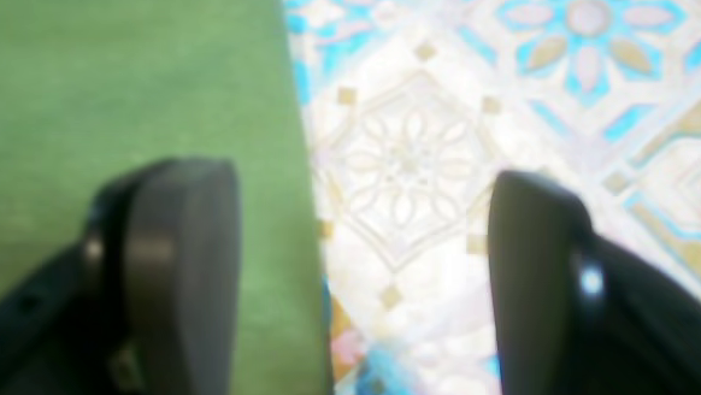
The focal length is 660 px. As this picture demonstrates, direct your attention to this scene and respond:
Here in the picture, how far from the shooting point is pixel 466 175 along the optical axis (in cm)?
22.9

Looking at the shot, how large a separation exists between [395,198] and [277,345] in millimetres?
65

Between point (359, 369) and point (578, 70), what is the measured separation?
13.1 cm

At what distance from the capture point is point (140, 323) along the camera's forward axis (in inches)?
3.26

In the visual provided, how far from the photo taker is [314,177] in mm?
238

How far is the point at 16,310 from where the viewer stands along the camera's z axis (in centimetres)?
7.9

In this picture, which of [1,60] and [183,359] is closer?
[183,359]

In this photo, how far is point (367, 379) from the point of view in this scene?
20.5cm

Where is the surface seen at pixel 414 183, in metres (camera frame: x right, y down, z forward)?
(0.023, -0.004, 0.231)

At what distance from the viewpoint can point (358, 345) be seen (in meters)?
0.210

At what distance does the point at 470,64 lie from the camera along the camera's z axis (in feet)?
0.810

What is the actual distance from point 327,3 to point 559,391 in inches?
8.31

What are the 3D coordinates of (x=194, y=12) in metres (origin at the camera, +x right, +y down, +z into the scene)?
(-0.059, -0.070, 0.257)

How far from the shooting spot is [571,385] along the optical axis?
0.085 meters

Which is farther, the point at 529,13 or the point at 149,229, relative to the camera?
the point at 529,13

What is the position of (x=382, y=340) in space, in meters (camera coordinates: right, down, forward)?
(0.010, 0.046, 0.210)

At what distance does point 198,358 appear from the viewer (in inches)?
3.55

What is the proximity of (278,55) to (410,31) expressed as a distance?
0.051 m

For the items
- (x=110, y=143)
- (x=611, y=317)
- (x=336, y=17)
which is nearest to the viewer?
(x=611, y=317)

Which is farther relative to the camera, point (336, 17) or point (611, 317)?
point (336, 17)

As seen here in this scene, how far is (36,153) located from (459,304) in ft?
0.460

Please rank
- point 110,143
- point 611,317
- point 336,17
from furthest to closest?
1. point 336,17
2. point 110,143
3. point 611,317

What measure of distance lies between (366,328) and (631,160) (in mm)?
105
